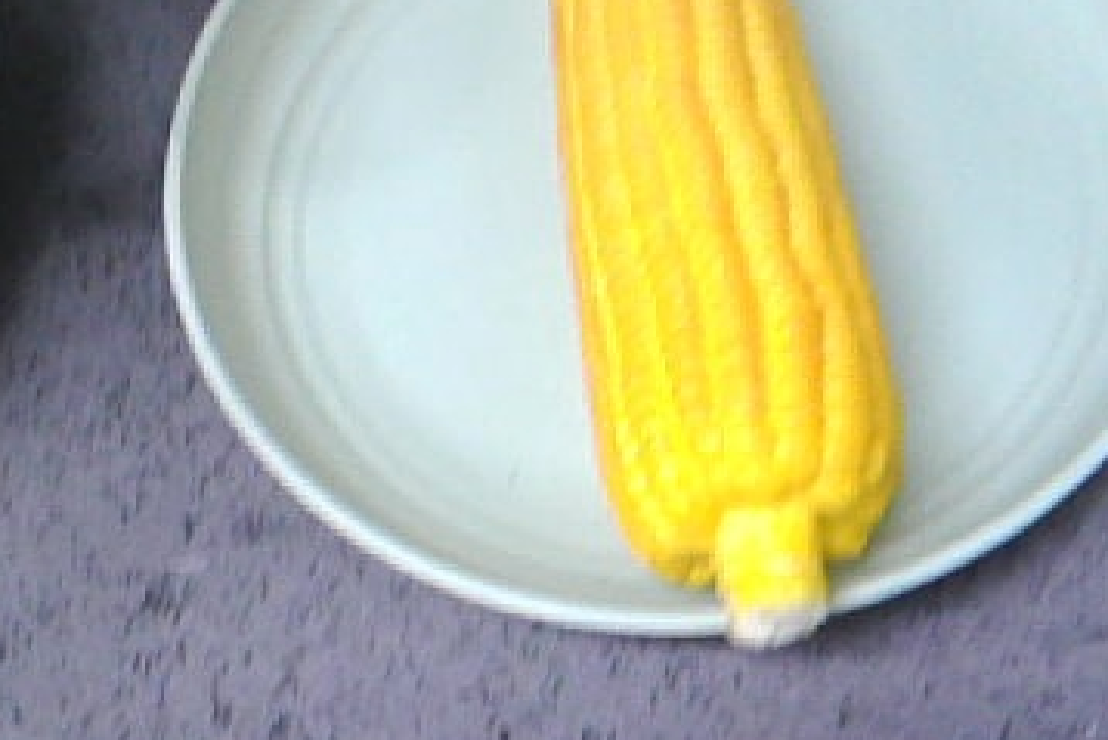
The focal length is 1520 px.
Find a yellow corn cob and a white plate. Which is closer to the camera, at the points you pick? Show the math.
Yellow corn cob: at (750, 428), depth ≈ 22.9 cm
White plate: at (1010, 35), depth ≈ 30.4 cm
Compare the depths: 22.9 < 30.4
Closer to the camera: yellow corn cob
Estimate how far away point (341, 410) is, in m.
0.284
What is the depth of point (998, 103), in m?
0.299
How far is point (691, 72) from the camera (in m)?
0.258
